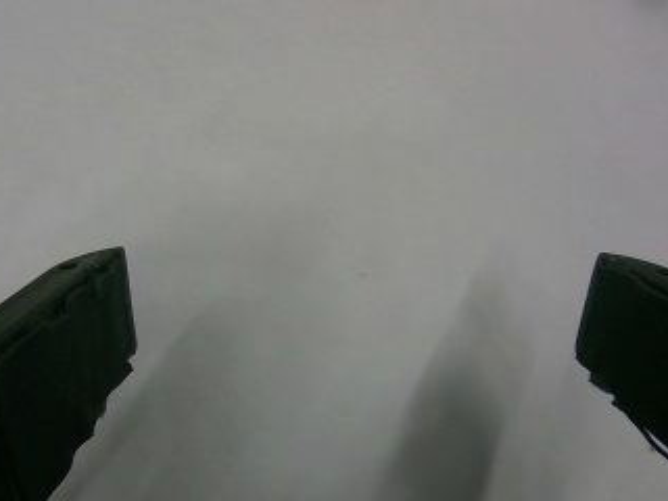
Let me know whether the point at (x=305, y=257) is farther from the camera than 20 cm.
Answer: Nope.
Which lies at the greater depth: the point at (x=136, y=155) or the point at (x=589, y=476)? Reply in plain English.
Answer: Of the point at (x=136, y=155) and the point at (x=589, y=476), the more distant from the viewpoint is the point at (x=136, y=155).
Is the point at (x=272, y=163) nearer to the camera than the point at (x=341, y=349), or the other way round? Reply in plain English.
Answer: Between the point at (x=341, y=349) and the point at (x=272, y=163), the one more in the foreground is the point at (x=341, y=349).
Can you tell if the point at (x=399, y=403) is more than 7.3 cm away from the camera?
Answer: Yep.
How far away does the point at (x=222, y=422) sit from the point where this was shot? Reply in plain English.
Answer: The point at (x=222, y=422) sits 10.0 cm from the camera.
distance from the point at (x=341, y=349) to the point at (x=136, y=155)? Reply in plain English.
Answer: The vector from the point at (x=341, y=349) to the point at (x=136, y=155) has a length of 8.2 cm.
